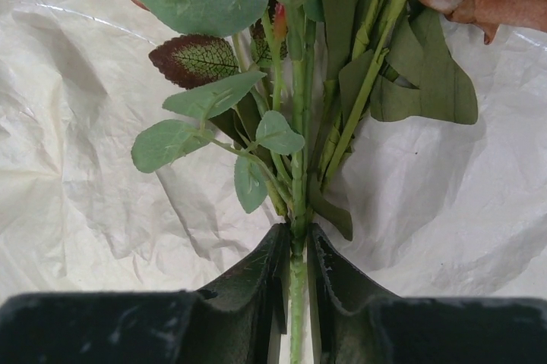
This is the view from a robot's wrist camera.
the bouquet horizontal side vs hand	right
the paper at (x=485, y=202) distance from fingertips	7.8cm
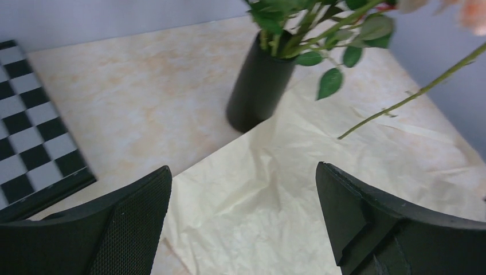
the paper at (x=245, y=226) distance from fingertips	32.3cm
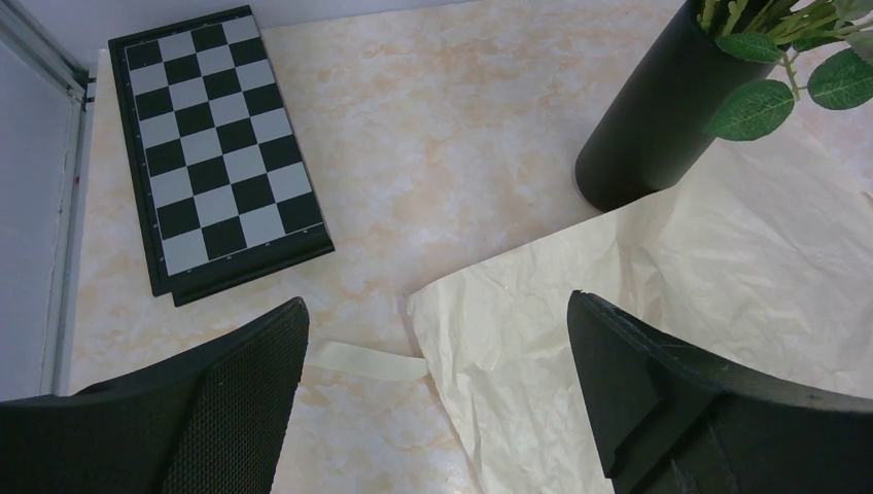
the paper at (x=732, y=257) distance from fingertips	42.5cm
